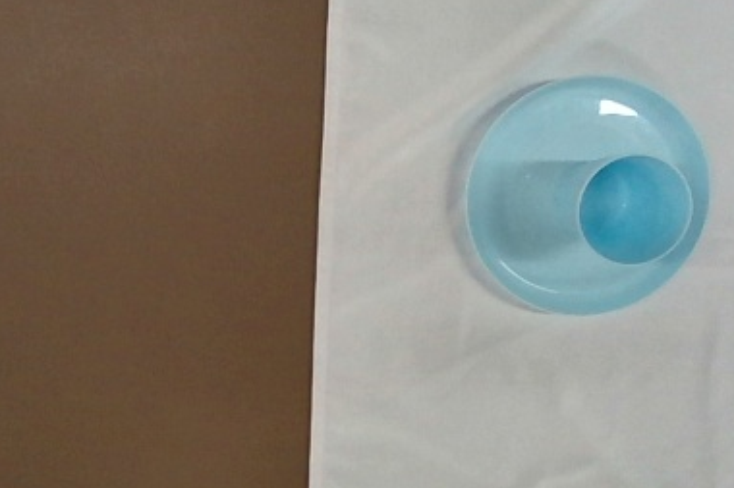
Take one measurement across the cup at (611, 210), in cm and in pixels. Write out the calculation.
Physical span ≈ 13.4 cm
Endpoints: (501, 210), (692, 210)
Span in pixels = 692 − 501 = 191 px
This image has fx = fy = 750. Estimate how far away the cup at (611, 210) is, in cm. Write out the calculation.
Depth = focal length × physical span ÷ span in pixels = 750 × 13.4 ÷ 191 = 52.6 cm
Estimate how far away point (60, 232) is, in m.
0.615
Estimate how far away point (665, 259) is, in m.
0.585
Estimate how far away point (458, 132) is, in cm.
58.1
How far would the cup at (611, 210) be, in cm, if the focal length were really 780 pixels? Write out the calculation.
Depth = focal length × physical span ÷ span in pixels = 780 × 13.4 ÷ 191 = 54.7 cm
